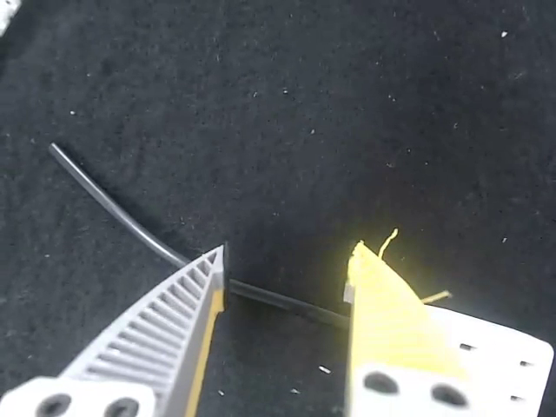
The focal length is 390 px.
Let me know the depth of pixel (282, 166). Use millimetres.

145

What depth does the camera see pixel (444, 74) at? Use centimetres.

15.4

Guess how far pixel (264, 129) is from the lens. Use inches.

5.7

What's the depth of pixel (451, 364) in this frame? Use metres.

0.081

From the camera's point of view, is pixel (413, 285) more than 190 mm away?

no

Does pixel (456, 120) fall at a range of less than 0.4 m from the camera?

yes

